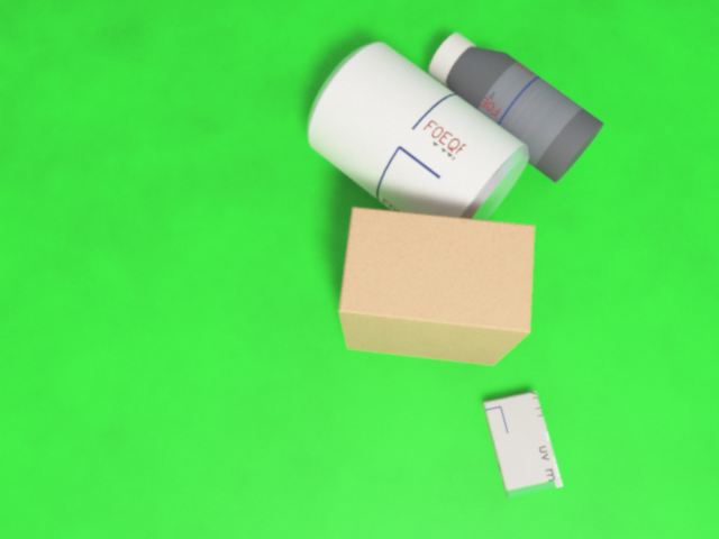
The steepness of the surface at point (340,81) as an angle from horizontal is 17 deg.
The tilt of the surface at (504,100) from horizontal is 33 deg.
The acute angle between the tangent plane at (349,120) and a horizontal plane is 39 deg.
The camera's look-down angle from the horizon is 73 deg.
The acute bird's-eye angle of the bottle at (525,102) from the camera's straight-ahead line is 43 deg.
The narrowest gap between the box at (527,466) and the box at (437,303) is 2 centimetres.
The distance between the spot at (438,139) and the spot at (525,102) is 7 centimetres.
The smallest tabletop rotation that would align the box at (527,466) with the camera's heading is 7 deg.
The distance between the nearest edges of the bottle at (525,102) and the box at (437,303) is 7 centimetres.
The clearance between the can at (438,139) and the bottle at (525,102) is 1 centimetre.
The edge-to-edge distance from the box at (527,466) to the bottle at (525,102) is 12 centimetres.
